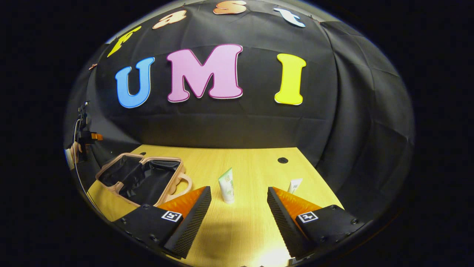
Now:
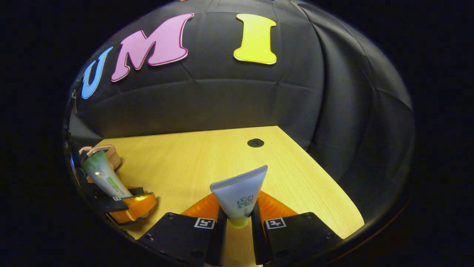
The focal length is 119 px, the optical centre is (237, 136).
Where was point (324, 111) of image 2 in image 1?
[332, 136]
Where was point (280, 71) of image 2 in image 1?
[303, 107]
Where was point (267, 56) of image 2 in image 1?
[297, 98]
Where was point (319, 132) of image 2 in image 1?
[326, 152]
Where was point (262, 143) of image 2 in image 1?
[287, 160]
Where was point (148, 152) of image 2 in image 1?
[205, 163]
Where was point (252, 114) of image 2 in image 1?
[281, 139]
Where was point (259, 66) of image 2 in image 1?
[290, 107]
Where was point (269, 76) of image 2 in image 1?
[296, 114]
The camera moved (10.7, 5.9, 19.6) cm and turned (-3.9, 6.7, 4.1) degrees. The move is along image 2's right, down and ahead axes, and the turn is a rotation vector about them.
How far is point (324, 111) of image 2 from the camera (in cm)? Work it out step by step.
Match in image 1: (332, 136)
Lens distortion: too large to triangulate
Depth by eye ~ 47.4 cm
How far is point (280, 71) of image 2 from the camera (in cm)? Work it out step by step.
Match in image 1: (303, 107)
Lens distortion: too large to triangulate
Depth by eye ~ 36.9 cm
